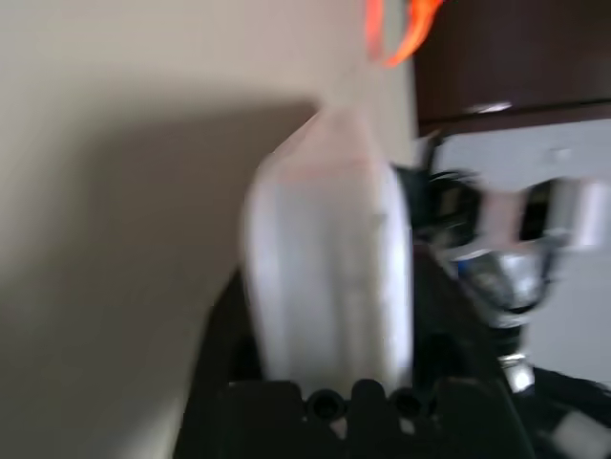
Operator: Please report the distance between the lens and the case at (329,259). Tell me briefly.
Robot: Looks like 72 mm.
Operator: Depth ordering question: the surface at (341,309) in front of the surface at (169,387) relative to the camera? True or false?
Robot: true
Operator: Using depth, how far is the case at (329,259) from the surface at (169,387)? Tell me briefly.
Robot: I get 70 mm.
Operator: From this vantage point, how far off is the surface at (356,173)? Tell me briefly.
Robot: 71 mm, roughly.
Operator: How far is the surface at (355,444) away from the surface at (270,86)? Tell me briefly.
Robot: Looks like 148 mm.
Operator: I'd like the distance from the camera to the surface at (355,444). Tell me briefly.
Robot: 56 mm, roughly.
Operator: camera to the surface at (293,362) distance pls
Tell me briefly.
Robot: Maybe 76 mm.
